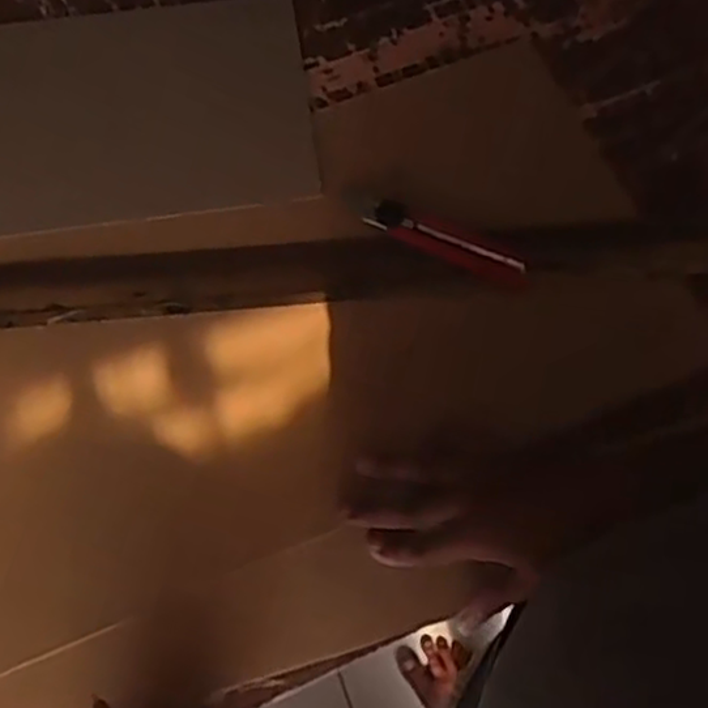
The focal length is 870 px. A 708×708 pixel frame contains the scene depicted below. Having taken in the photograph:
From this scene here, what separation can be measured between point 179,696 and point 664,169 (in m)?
0.576

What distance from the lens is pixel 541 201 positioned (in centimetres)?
74.3

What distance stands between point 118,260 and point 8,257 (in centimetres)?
8.9

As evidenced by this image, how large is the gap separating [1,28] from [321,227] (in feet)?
1.235

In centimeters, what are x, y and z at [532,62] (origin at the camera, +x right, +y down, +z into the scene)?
(16.5, -27.0, 78.6)

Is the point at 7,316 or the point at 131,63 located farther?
the point at 131,63

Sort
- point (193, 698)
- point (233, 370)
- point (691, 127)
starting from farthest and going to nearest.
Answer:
point (691, 127)
point (233, 370)
point (193, 698)

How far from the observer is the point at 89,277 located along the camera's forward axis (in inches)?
27.93

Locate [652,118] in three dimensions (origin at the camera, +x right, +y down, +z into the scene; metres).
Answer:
(0.270, -0.213, 0.771)

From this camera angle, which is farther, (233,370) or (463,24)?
(463,24)

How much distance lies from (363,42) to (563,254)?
0.926ft

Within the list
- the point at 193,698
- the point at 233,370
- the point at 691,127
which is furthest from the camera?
the point at 691,127

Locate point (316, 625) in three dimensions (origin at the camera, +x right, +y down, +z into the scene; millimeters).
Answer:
(-26, 186, 614)

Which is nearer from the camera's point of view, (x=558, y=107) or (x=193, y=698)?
(x=193, y=698)

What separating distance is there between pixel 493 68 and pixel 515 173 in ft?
0.348

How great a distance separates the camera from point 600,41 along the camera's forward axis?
79.5cm

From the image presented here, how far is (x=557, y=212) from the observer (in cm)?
74.2

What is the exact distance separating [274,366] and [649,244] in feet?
1.087

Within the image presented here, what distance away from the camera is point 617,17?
80.2 centimetres

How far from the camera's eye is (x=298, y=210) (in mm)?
725

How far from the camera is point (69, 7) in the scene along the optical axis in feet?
2.728

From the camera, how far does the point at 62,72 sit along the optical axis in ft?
2.600

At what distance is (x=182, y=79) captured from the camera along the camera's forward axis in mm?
779
